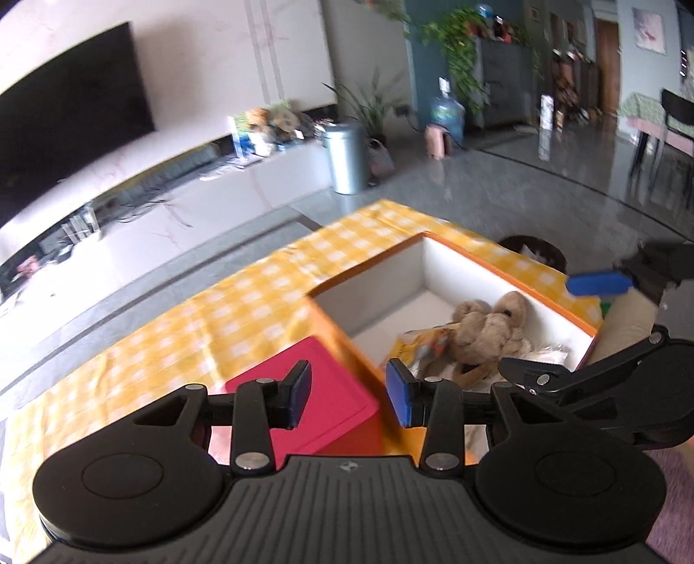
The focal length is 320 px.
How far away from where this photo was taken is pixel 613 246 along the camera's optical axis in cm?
118.1

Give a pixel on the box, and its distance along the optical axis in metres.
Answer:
(434,265), 0.483 metres

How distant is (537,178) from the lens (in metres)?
1.780

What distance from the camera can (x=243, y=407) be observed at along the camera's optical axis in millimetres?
83

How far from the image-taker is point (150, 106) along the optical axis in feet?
4.301

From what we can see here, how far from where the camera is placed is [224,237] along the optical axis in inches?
66.87

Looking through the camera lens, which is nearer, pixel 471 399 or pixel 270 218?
pixel 471 399

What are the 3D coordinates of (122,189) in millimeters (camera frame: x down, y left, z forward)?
(-582, 1302, 1454)

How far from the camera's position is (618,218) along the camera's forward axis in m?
1.347

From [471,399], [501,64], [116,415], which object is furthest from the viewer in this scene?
[501,64]

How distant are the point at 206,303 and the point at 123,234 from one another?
124.5cm

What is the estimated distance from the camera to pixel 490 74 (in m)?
2.169

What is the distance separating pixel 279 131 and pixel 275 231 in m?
0.659

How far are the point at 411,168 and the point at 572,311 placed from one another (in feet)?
5.970

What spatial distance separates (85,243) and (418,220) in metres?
1.718

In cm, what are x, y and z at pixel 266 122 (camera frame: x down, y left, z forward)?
(-99.0, 48.7, 167.8)

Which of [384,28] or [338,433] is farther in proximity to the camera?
[384,28]

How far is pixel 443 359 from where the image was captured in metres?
0.363
